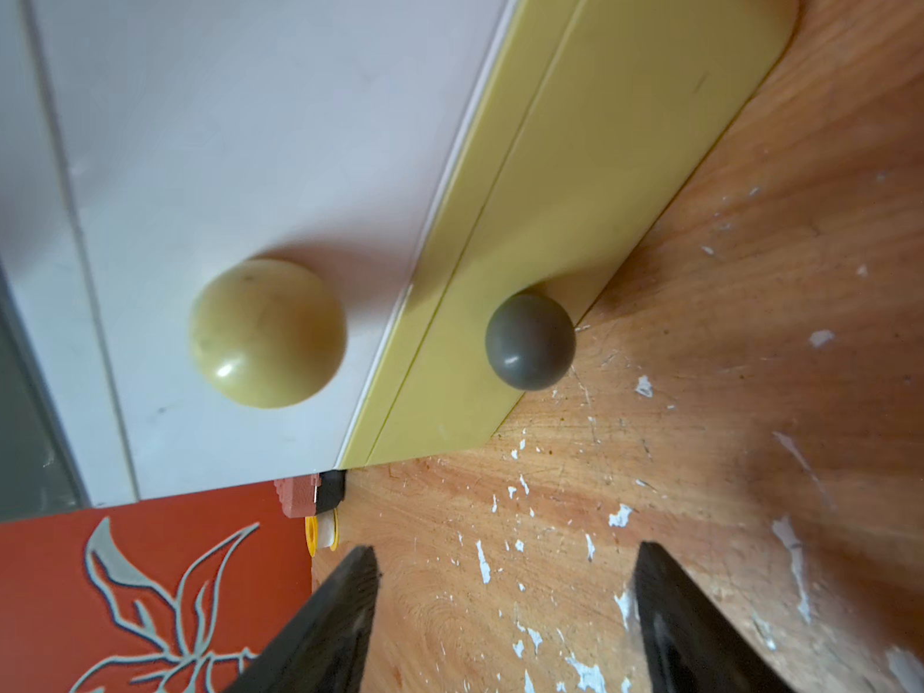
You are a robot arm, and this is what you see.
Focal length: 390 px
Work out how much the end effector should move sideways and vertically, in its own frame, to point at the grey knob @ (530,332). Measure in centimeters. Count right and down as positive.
0.5, -3.9

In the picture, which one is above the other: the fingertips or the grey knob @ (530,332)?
the grey knob @ (530,332)

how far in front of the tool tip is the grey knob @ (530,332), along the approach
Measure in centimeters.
4.2

